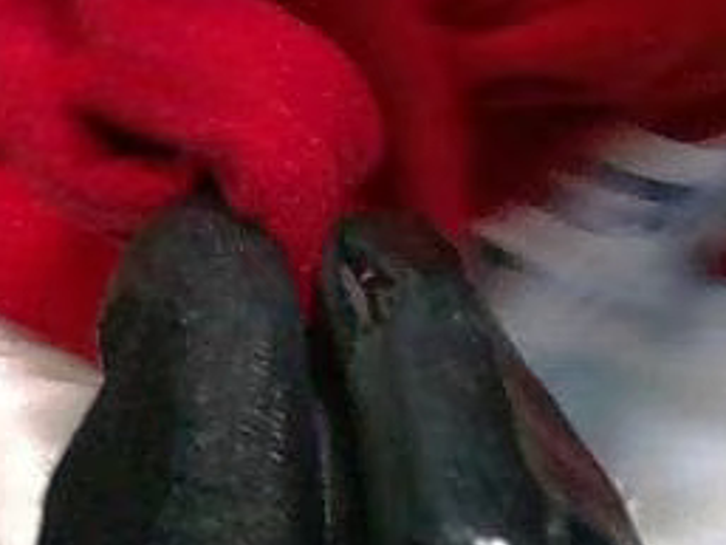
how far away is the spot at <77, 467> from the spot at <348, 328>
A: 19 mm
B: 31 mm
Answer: A: 19 mm
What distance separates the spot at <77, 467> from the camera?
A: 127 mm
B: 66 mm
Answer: B: 66 mm
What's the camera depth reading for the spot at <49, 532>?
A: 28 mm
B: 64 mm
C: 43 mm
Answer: B: 64 mm
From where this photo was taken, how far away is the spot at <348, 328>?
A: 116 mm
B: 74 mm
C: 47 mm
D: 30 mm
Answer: B: 74 mm
